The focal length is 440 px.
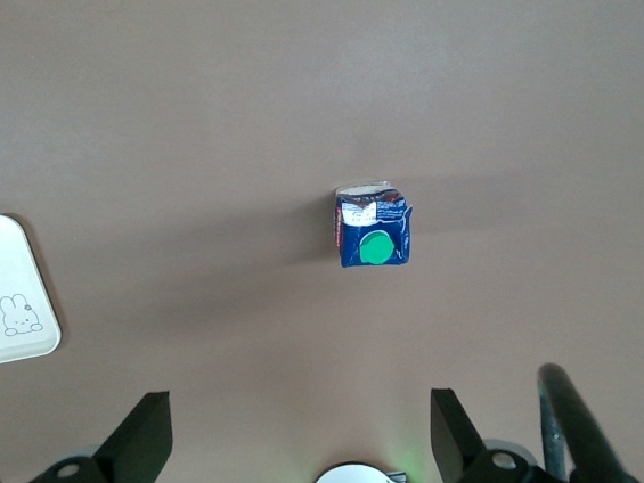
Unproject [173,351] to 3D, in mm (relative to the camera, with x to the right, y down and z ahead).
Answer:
(-227, 168, 679)

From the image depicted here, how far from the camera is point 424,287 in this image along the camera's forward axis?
0.645 m

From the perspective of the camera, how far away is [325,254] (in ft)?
2.086

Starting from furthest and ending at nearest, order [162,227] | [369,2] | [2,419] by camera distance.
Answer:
1. [2,419]
2. [162,227]
3. [369,2]

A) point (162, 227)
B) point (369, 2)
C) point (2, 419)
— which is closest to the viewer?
point (369, 2)

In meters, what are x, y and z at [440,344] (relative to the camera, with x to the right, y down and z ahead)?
(0.180, 0.156, 0.667)

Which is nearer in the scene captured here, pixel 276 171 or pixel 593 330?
pixel 276 171

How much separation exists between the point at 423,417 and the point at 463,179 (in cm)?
38.0

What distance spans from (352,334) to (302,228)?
0.179 meters

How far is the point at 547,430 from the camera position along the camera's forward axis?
0.493ft

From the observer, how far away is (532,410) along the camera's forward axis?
69.2cm

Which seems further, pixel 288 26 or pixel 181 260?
pixel 181 260

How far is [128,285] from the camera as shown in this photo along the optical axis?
65.4cm

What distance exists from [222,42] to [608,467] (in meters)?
0.596

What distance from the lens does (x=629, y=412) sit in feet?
2.263

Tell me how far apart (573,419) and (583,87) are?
0.595 metres

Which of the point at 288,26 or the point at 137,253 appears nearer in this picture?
the point at 288,26

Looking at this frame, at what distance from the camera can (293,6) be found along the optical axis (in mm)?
556

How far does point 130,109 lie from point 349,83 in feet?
0.969

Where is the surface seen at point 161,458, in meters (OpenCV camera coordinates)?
(-0.051, 0.069, 0.142)

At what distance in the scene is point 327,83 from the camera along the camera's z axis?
0.578 meters

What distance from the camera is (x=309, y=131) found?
0.594 m

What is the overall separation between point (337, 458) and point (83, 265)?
49.7cm
